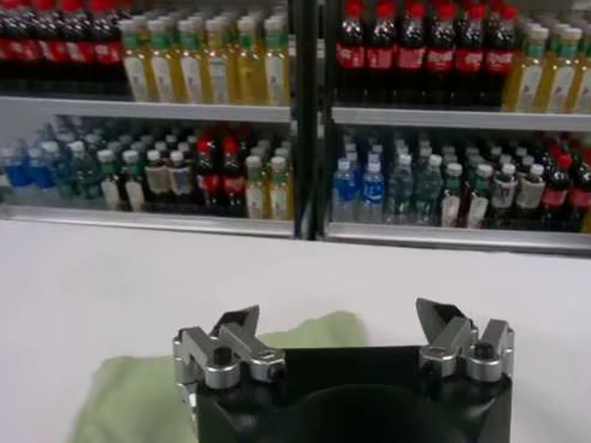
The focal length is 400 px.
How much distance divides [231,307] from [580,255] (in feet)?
3.719

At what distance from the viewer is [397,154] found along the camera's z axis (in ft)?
3.524

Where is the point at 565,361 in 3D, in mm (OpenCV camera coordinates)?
(177, 92, 244)

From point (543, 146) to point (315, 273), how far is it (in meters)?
1.070

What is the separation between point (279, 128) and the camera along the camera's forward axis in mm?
1275

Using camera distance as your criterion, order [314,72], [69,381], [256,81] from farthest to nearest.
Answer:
[256,81], [314,72], [69,381]

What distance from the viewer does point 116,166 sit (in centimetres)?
120.4

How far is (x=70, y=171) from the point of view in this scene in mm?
1218

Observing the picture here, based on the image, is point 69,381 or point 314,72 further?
point 314,72

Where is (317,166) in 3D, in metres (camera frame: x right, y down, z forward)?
(0.059, -0.142, 1.043)

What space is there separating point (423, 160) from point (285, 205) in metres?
0.403

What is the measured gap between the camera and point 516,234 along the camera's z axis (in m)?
1.041

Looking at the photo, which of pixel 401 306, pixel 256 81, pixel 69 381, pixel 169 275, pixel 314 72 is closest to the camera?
pixel 69 381

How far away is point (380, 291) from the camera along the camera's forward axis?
0.308m

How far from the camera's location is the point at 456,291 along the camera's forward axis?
305 millimetres

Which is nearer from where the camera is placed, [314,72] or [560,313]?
[560,313]

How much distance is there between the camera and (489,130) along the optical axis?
1194 mm

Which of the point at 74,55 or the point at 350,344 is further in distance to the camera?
the point at 74,55

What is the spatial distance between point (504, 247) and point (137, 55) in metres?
1.089

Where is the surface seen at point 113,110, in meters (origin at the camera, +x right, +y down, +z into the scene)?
(-0.470, -0.289, 1.083)

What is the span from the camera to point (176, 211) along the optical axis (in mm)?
1222

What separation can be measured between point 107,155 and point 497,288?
114.3 cm

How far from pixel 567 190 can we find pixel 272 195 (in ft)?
2.642
